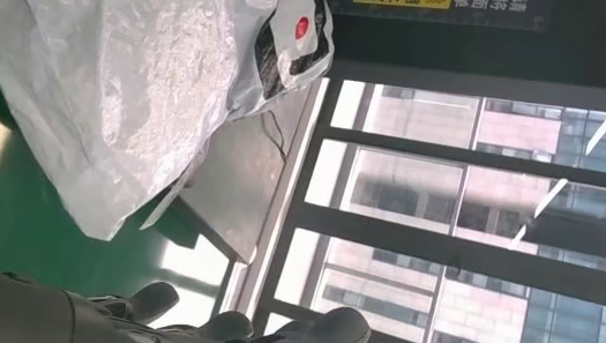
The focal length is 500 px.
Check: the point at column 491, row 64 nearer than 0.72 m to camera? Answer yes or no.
yes
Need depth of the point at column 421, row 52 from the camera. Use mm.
It's roughly 562 mm from the lens.
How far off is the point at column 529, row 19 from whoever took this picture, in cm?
The camera is 55 cm from the point at column 529, row 19.
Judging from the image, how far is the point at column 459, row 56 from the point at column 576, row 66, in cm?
approx 11 cm
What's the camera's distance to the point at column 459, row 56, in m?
0.55 m or so.
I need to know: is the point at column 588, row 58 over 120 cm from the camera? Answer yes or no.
no
